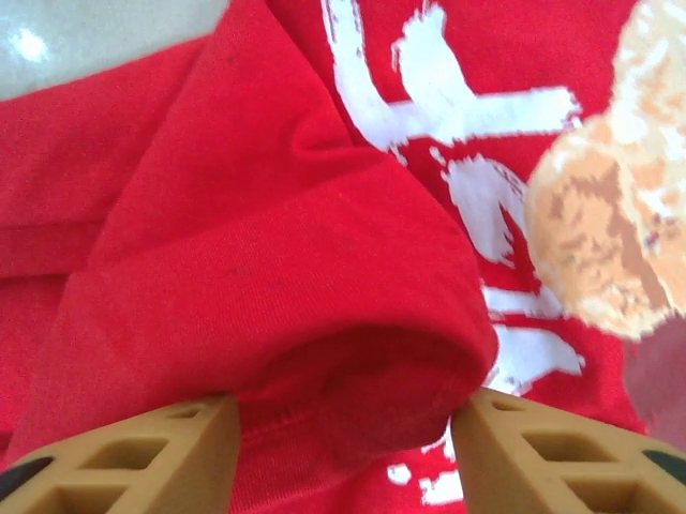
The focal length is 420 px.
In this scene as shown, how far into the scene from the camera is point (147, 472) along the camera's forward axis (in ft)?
0.198

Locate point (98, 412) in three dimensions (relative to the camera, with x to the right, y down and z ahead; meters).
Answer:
(-0.049, 0.032, 0.084)

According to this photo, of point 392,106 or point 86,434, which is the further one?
point 392,106

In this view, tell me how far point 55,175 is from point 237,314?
3.44 inches

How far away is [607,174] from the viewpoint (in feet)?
0.315

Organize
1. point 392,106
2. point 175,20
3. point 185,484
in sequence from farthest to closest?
point 175,20
point 392,106
point 185,484

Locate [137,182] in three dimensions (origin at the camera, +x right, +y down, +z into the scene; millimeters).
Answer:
(-57, -20, 118)

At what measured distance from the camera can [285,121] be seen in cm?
11.6

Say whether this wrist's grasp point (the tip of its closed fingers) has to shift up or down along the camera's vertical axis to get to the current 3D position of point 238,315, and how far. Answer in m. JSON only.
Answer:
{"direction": "up", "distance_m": 0.022}

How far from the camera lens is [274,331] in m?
0.079

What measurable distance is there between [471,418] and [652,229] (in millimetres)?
61

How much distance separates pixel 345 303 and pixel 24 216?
0.110 metres

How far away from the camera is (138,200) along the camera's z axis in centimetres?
11.7

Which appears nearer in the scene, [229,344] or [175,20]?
[229,344]

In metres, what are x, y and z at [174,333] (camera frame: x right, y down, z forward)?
(-0.033, 0.016, 0.084)

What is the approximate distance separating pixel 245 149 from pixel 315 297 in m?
0.056

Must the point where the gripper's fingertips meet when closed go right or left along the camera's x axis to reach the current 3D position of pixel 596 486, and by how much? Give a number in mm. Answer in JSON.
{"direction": "right", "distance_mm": 36}

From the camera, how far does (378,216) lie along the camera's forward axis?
0.098m

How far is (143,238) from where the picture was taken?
11.7 centimetres

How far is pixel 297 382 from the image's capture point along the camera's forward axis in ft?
0.301

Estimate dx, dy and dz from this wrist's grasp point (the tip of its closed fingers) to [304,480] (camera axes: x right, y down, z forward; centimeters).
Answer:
(-0.9, 1.8, 0.3)

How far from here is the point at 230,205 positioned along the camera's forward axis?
0.392ft

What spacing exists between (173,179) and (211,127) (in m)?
0.018

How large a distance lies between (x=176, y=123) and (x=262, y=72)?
28mm

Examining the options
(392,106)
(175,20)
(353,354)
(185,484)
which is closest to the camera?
(185,484)

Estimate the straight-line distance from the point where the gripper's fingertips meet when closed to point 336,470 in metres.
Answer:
0.018

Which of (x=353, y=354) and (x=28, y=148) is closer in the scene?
(x=353, y=354)
